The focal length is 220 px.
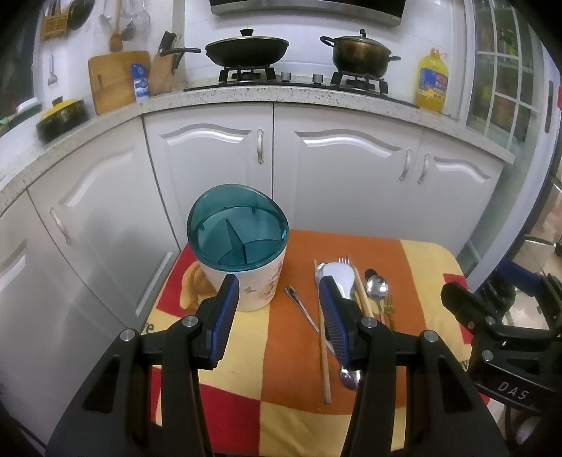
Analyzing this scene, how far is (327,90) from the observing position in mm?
455

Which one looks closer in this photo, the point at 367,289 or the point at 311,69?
the point at 367,289

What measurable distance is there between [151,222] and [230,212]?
23.95 inches

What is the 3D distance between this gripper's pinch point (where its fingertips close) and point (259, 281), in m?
0.11

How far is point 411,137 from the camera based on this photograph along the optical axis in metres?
0.51

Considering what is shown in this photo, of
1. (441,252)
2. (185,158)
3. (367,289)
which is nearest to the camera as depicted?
(367,289)

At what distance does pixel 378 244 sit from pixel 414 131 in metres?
0.38

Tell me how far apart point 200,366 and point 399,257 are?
1.367 feet

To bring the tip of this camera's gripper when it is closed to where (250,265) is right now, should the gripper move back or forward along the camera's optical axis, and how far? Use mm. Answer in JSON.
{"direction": "forward", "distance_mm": 89}

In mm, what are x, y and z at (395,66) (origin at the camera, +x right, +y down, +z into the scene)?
(599, -830, 743)

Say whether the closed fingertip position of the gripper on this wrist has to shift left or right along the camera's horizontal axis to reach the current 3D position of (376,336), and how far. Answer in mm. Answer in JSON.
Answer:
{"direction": "right", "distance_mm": 37}

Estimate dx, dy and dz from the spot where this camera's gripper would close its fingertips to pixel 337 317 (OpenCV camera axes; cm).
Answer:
(2.5, 0.3, -4.6)

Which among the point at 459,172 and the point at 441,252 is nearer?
the point at 441,252

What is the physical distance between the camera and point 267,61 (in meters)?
0.63

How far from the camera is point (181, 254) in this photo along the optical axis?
381mm

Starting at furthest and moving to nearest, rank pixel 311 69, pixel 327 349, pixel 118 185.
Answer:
pixel 311 69 > pixel 118 185 > pixel 327 349

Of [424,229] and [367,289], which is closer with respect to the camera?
[367,289]

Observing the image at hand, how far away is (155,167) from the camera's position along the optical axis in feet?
2.25

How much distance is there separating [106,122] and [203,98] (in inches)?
11.25

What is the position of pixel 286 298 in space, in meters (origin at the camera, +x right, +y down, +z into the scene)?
(0.013, 0.104, 0.317)

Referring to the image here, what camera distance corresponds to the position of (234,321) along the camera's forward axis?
285 mm

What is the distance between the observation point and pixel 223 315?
87 mm

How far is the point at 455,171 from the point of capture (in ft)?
1.75

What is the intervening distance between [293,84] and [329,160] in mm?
254

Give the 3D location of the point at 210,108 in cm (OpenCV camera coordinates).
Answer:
(-19.5, -35.2, 53.3)

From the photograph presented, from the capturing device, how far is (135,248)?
0.65 m

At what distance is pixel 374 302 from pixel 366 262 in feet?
0.28
